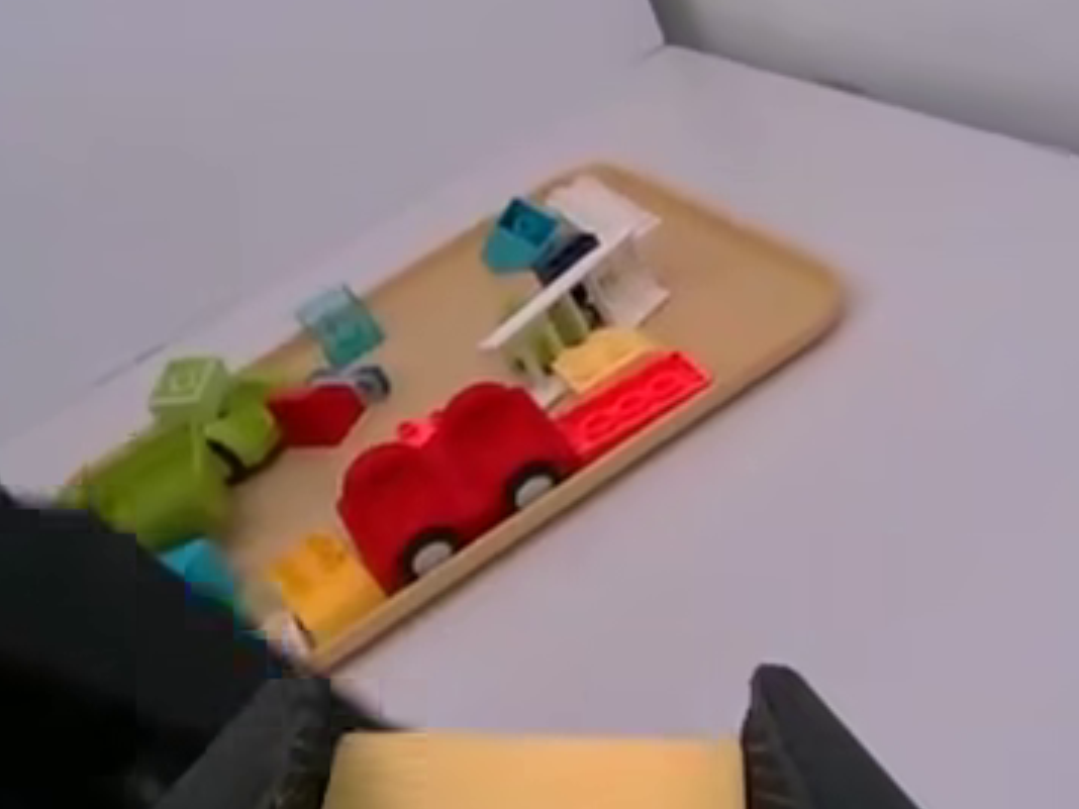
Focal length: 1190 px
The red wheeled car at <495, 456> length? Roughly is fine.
93 millimeters.
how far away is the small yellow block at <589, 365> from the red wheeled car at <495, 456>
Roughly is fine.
66 millimeters.
